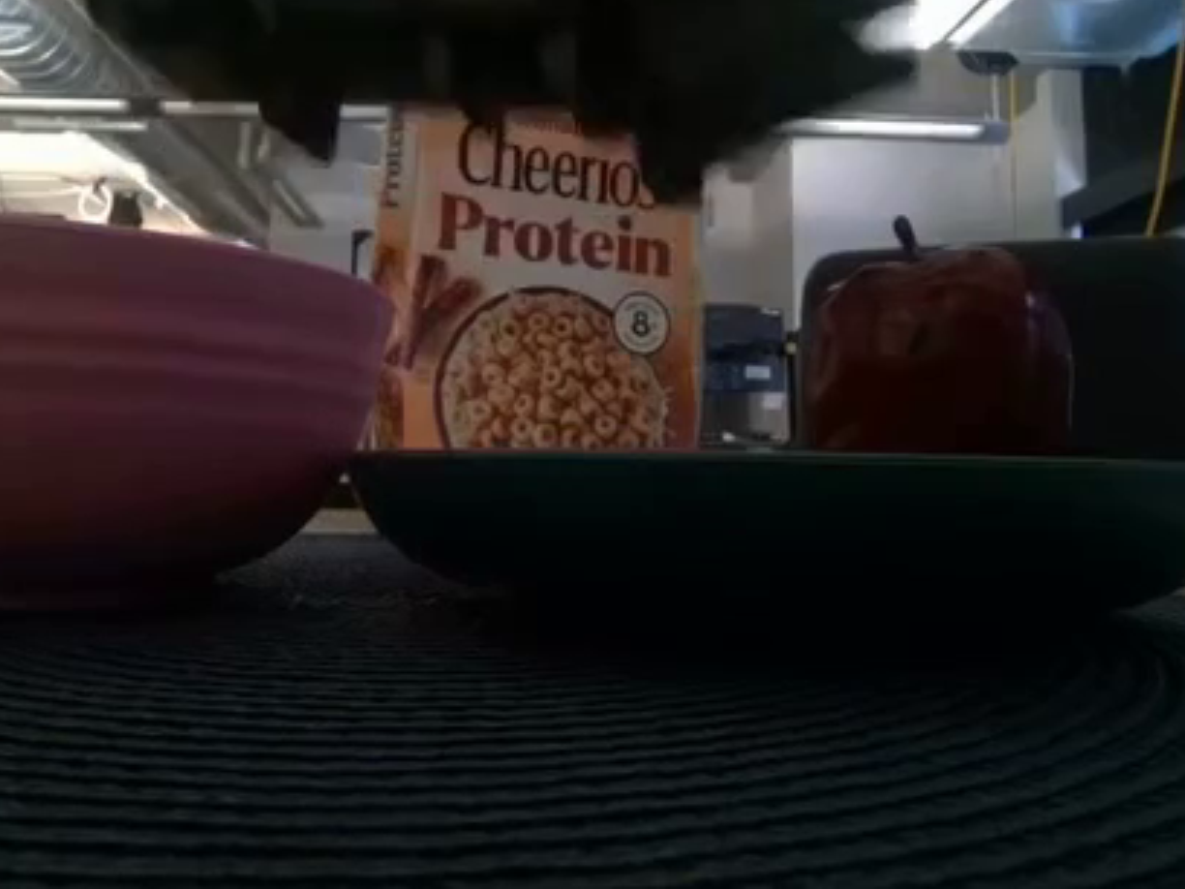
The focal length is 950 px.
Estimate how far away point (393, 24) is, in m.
0.308
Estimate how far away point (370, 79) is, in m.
0.324
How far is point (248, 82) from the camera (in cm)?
35.5
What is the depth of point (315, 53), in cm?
32.5
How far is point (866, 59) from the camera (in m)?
0.293
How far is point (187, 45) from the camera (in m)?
0.321
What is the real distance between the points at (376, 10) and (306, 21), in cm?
2.8
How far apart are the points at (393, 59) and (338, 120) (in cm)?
5.5
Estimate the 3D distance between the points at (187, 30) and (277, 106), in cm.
3.7
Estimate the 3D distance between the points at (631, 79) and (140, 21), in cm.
16.6
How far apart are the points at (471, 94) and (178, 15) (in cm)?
10.3
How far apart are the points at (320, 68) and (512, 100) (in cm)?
7.1
